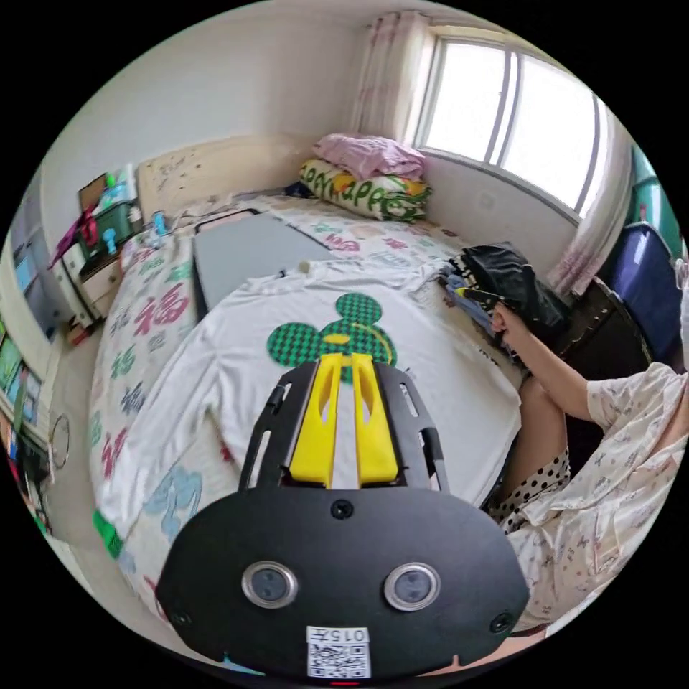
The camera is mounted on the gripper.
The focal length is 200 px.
### Give me the range from the camera to pixel (213, 365).
0.58 m

### Does pixel (239, 298) or pixel (466, 212) sit farther from the camera?
Pixel (466, 212)

### Pixel (378, 339) or pixel (412, 206), which one's closer?
Pixel (378, 339)

### depth of pixel (359, 217)
1.73 m

